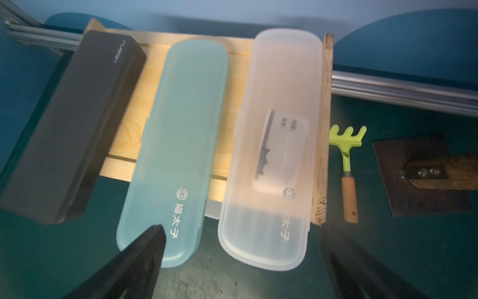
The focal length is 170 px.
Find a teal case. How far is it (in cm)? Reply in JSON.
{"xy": [166, 196], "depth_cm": 15.8}
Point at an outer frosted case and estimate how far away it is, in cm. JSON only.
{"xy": [264, 221], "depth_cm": 14.4}
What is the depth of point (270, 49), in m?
0.188
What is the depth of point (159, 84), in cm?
18.9
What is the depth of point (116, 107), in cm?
18.7
